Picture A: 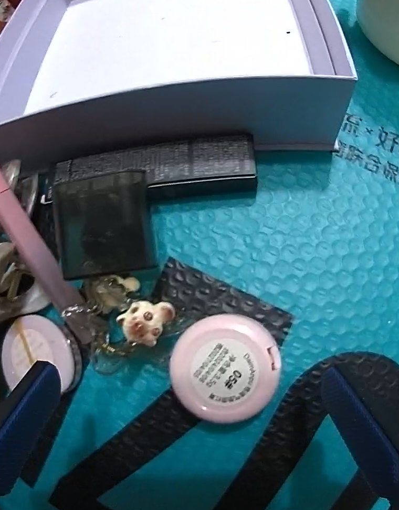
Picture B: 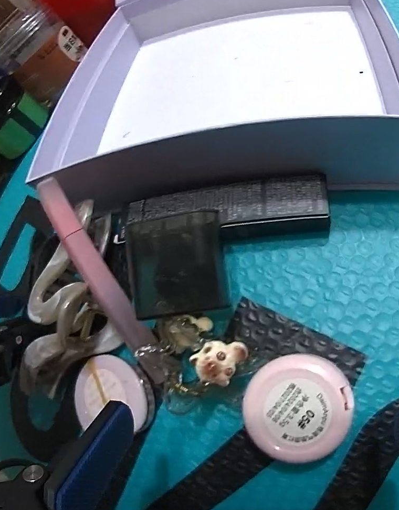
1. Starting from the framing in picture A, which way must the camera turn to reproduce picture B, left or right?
Left.
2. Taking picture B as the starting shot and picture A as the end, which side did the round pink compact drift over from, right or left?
Right.
